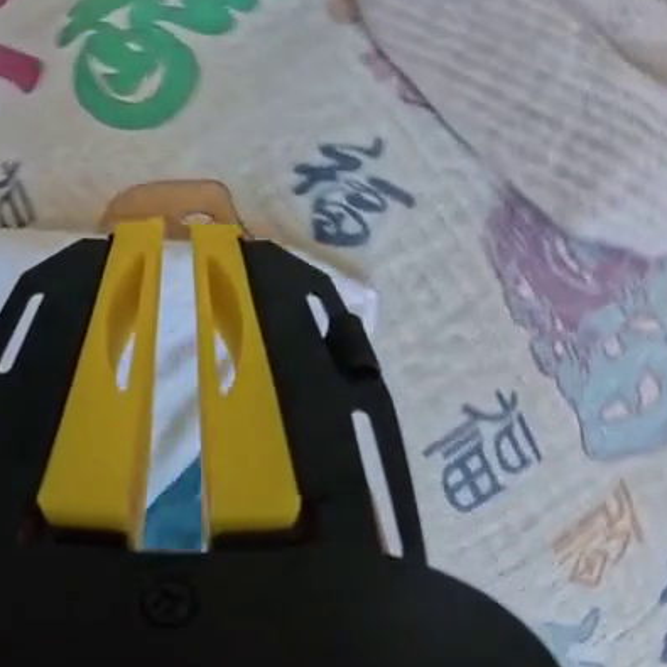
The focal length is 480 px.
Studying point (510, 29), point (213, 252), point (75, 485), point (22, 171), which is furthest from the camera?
point (22, 171)

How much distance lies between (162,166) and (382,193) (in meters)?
0.11

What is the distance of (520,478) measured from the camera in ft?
0.72

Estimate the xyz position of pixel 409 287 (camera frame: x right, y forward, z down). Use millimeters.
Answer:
(35, 223, -20)

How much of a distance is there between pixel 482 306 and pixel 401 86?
114 mm

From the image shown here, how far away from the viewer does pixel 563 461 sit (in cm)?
22.2

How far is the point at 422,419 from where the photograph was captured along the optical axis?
0.22 metres

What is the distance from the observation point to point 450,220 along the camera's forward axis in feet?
0.74

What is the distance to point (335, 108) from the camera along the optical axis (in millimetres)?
225

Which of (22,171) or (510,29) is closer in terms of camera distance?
(510,29)

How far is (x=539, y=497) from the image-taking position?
0.22 m

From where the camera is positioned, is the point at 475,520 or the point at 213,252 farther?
the point at 475,520

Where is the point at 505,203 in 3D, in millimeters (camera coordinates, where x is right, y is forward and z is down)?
(87, 228, -59)

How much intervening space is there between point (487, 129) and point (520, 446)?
0.14 metres

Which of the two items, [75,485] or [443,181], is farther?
[443,181]

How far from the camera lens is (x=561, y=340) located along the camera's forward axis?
0.736ft

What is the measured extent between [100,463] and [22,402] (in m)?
0.02

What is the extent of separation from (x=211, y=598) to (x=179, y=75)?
25.3cm

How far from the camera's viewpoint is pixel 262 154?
0.735 feet

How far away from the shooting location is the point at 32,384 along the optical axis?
67 millimetres

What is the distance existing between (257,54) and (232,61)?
0.048ft

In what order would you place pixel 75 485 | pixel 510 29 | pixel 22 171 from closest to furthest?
pixel 75 485, pixel 510 29, pixel 22 171

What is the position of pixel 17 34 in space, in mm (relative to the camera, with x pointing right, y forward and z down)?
(-198, 220, -195)
